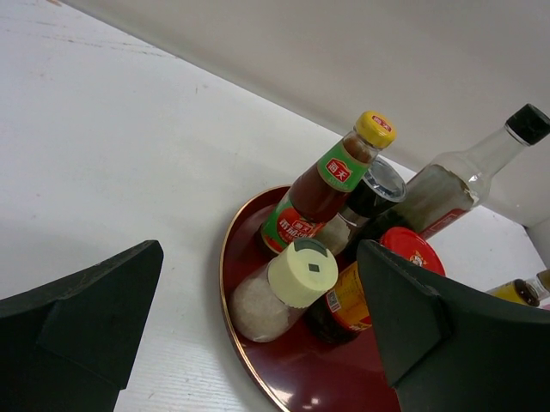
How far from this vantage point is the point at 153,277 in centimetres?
14.2

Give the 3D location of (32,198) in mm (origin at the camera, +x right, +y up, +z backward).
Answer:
(-215, 11, -301)

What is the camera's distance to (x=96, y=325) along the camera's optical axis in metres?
0.096

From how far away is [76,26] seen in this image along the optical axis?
1.556 feet

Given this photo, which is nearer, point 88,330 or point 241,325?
point 88,330

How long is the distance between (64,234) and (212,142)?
0.738 feet

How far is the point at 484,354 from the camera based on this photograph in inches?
2.41

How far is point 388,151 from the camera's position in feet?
2.291

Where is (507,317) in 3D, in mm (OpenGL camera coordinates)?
(45, -20, -62)

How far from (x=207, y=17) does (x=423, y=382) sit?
0.581 m

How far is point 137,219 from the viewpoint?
1.106ft

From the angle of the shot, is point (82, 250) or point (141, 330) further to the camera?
point (82, 250)

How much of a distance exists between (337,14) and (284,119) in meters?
0.178

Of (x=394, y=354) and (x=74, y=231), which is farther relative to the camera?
(x=74, y=231)

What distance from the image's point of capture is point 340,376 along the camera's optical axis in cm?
33.3

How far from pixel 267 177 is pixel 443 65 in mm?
363

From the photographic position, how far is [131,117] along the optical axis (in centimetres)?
41.7

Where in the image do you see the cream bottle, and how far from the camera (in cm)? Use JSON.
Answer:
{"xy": [292, 278], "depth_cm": 24.7}
